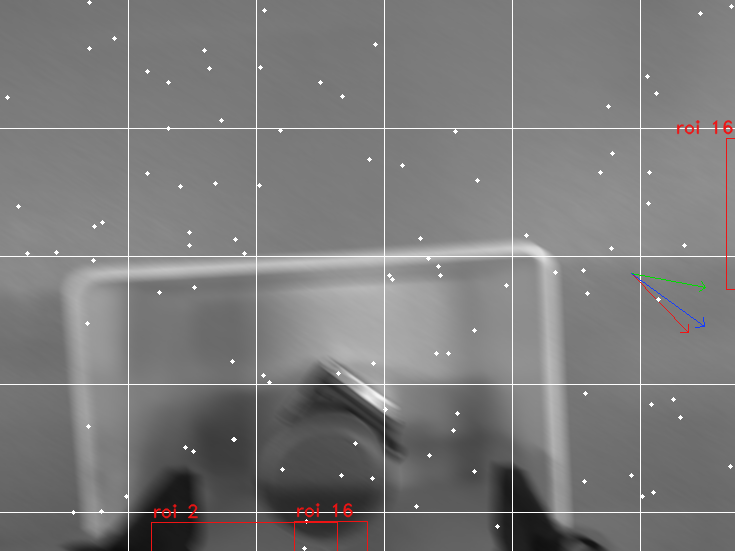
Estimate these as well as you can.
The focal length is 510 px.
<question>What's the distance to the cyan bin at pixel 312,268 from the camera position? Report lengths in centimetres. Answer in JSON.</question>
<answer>{"result_cm": 15.5}</answer>
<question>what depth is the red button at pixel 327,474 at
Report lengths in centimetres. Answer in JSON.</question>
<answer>{"result_cm": 14.1}</answer>
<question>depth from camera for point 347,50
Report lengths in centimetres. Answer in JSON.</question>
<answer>{"result_cm": 21.7}</answer>
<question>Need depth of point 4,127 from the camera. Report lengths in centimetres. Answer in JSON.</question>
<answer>{"result_cm": 22.2}</answer>
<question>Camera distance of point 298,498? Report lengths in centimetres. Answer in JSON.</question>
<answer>{"result_cm": 14.1}</answer>
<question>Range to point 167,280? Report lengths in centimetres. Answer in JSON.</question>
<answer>{"result_cm": 16.3}</answer>
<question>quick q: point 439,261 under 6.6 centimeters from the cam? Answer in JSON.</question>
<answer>{"result": false}</answer>
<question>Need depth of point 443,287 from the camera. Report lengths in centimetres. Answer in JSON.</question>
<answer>{"result_cm": 21.5}</answer>
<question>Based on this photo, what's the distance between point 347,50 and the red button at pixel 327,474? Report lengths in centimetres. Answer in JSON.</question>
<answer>{"result_cm": 17.0}</answer>
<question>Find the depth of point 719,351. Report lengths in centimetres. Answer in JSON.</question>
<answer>{"result_cm": 21.3}</answer>
